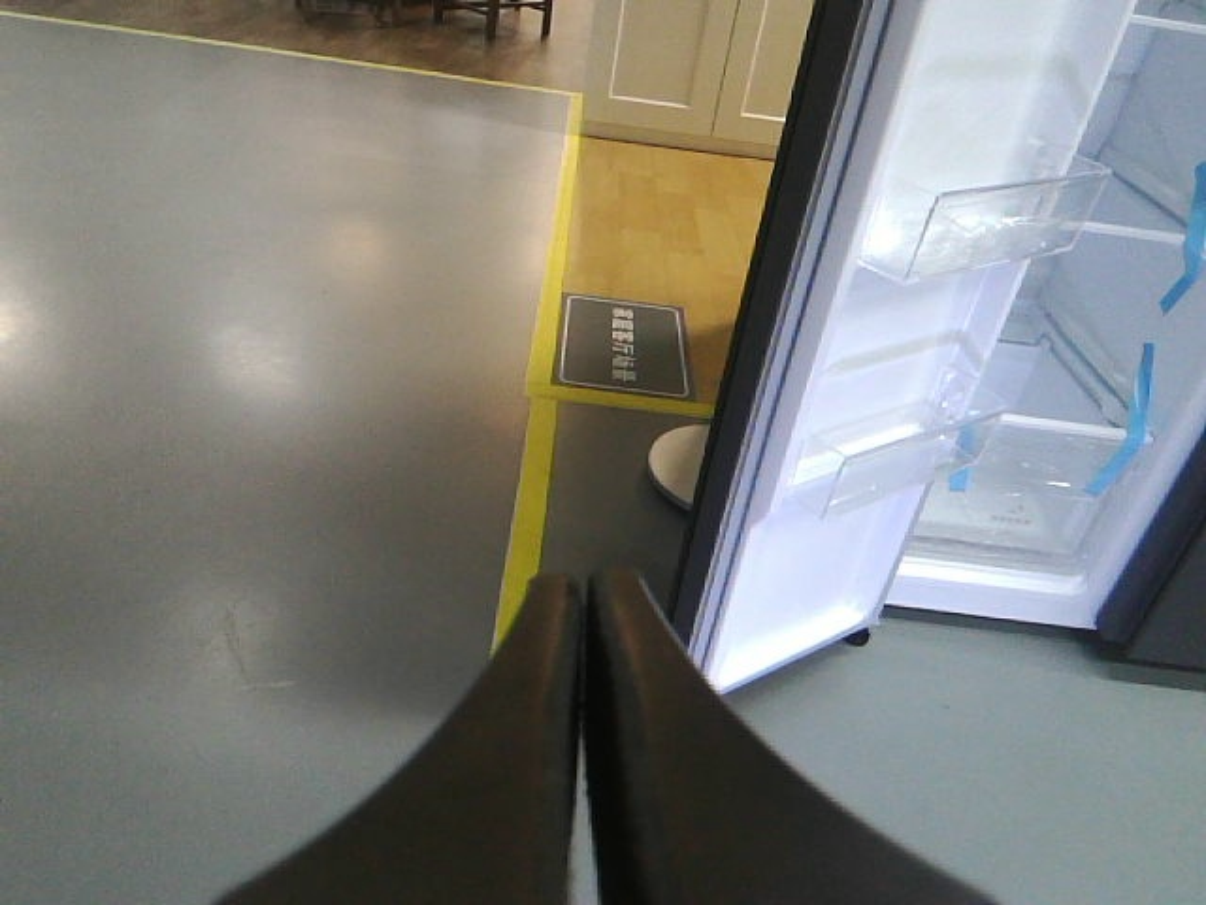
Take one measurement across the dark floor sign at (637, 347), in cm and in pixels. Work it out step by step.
Actual size ≈ 28.4 cm
Edge pixels: (560, 338), (684, 353)
Size in pixels = √((684 − 560)² + (353 − 338)²) = 125 px
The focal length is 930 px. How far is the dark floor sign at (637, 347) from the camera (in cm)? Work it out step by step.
Distance from the camera = focal length × actual size / size in pixels = 930 × 28.4 / 125 = 211.3 cm
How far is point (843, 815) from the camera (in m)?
0.070
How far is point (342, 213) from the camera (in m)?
2.590
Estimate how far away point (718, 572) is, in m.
1.060
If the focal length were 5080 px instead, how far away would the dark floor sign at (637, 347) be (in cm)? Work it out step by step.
Distance from the camera = focal length × actual size / size in pixels = 5080 × 28.4 / 125 = 1154.2 cm
